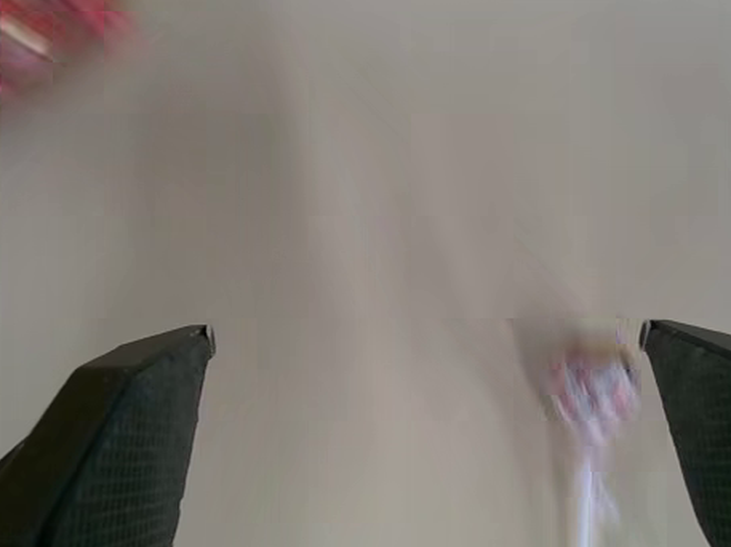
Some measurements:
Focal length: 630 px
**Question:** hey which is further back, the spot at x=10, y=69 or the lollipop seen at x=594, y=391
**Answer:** That's the spot at x=10, y=69.

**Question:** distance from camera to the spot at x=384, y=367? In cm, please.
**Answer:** 18.5 cm, roughly.

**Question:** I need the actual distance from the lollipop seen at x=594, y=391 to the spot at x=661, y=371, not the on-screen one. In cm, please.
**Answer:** Roughly 9.0 cm in a straight line.

